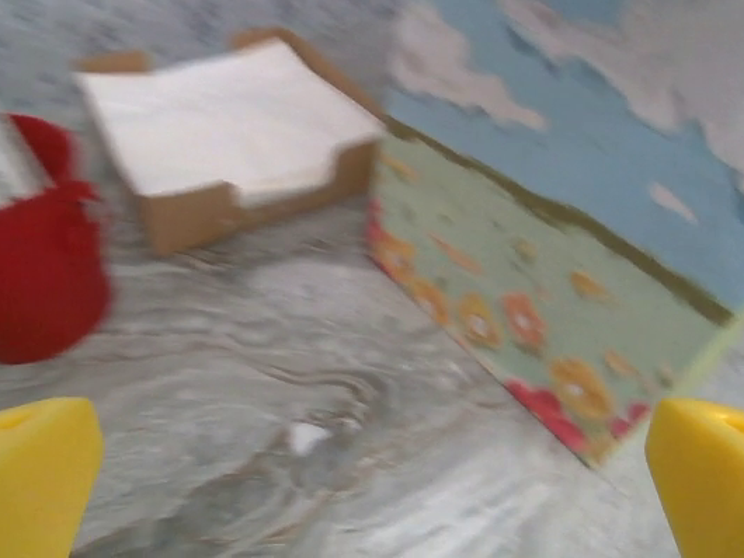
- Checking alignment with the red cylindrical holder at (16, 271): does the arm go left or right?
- Left
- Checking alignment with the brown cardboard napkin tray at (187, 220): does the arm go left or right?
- Left
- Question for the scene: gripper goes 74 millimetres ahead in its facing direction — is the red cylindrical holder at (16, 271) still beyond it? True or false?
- True
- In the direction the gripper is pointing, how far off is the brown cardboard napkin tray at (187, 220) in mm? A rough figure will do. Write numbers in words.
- Two hundred seventy-eight millimetres
